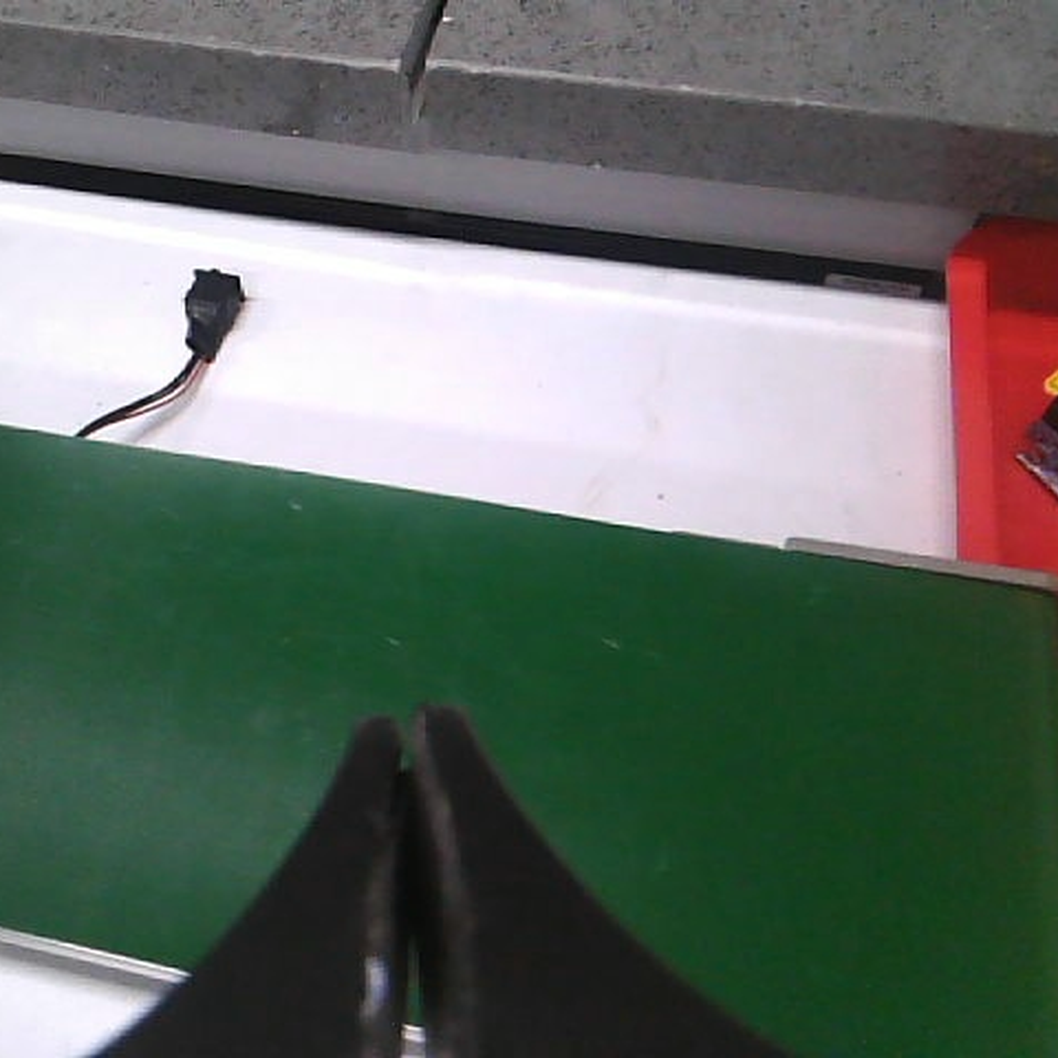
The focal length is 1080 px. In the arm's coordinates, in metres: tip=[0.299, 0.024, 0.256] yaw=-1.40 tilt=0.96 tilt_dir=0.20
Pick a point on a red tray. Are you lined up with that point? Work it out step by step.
Red tray: at (1028, 285)
Spot straight below the gripper: (461, 1054)
Offset right in the picture ≈ 0.234 m
Offset up in the picture ≈ 0.272 m
Picture right, in the arm's axes = (cos(yaw), sin(yaw)) = (cos(-1.40), sin(-1.40)) = (0.170, -0.985)
Picture up, in the arm's axes = (-sin(yaw), cos(yaw)) = (0.985, 0.170)
Move = offset right × picture right + offset up × picture up = 0.234 × (0.170, -0.985) + 0.272 × (0.985, 0.170) = (0.308, -0.184) m
Goal = tip + move = (0.299, 0.024) + (0.308, -0.184) = (0.607, -0.160) m
Length of the move = √(0.308² + (-0.184)²) = 0.359 m
Lined up (within 0.02 m)? 0.359 ≥ 0.02, so no
